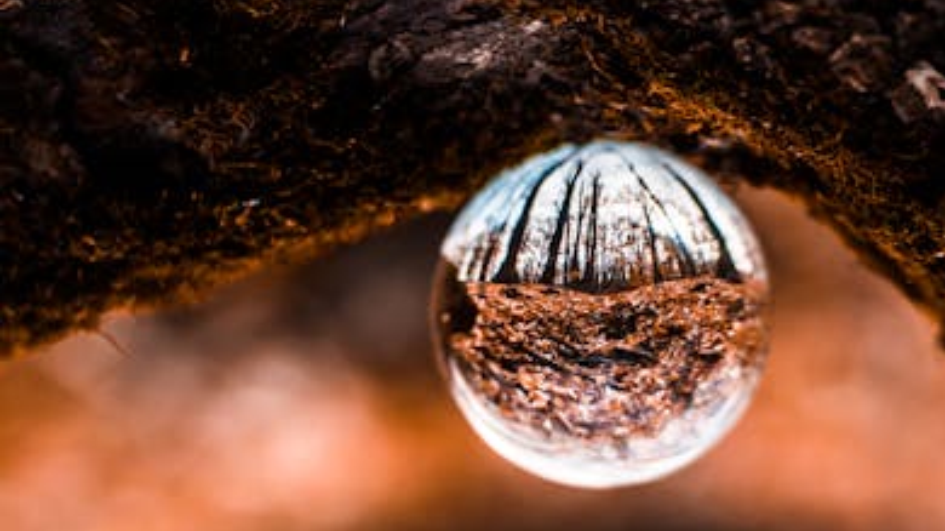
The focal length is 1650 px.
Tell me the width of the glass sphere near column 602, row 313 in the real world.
From the image, the width of the glass sphere near column 602, row 313 is estimated at 80 mm.
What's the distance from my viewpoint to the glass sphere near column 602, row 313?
The glass sphere near column 602, row 313 is at a depth of 376 mm.
